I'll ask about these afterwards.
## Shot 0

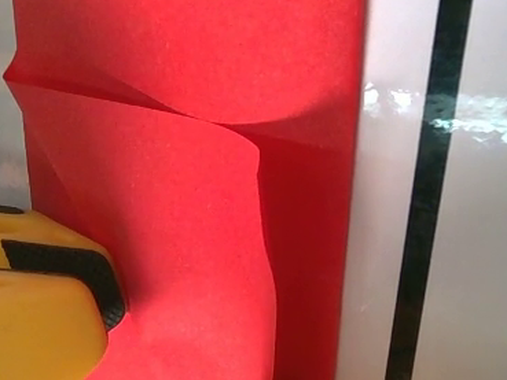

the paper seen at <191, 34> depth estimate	9.1 centimeters
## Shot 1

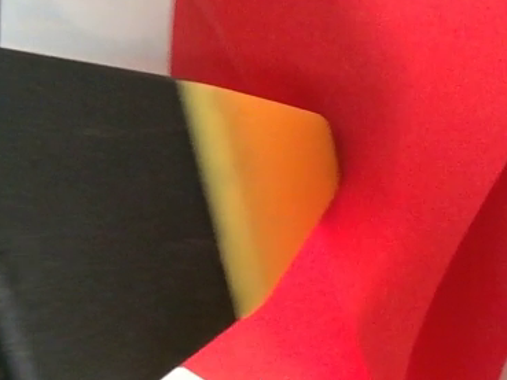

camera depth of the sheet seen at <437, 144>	10.0 centimeters
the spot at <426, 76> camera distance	10.1 centimeters
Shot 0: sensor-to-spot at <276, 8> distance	7.9 centimeters
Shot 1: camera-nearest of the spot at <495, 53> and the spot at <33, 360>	The spot at <33, 360>
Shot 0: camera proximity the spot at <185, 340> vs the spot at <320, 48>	The spot at <320, 48>
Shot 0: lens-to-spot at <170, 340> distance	10.7 centimeters
